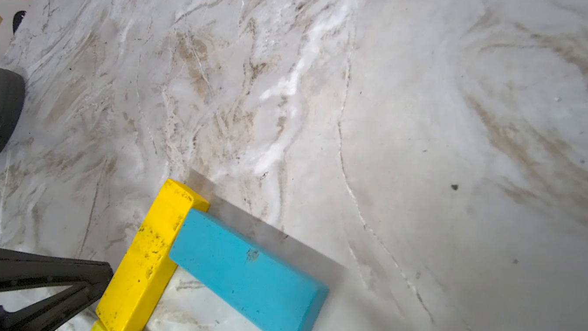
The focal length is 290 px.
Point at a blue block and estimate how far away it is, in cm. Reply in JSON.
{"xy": [277, 296], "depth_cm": 13.3}
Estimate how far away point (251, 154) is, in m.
0.18
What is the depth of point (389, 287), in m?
0.13
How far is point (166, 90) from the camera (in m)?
0.23
